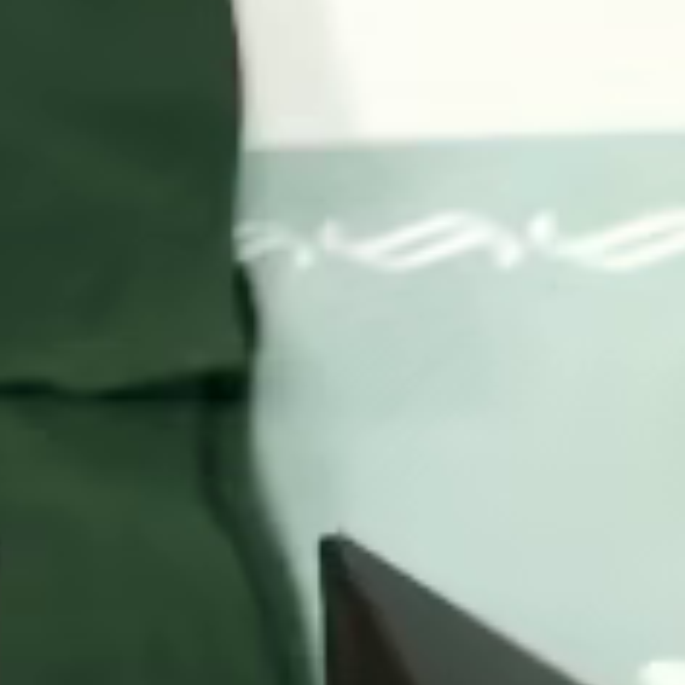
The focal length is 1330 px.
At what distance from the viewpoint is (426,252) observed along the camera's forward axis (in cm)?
24.6

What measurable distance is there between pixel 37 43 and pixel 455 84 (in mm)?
79

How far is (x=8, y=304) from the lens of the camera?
277 millimetres

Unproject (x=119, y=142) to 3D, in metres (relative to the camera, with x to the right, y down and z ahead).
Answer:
(-0.043, -0.039, 0.252)

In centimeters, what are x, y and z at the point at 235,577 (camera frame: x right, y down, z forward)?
(-2.3, 5.2, 29.2)

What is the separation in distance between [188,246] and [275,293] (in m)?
0.019

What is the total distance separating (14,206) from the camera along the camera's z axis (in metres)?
0.265

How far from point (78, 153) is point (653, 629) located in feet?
0.479

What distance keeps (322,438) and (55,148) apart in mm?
79

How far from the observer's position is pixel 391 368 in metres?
0.260

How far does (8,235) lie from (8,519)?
0.070 metres

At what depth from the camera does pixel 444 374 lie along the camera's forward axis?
0.844 ft

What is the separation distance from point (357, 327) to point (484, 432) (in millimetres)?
31

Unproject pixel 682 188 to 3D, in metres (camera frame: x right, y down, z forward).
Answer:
(0.055, -0.026, 0.230)

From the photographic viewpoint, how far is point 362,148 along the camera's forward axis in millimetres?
240

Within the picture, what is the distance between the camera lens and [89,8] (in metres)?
0.240

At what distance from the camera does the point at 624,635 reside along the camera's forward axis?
276 millimetres

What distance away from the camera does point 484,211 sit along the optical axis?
24.0 cm
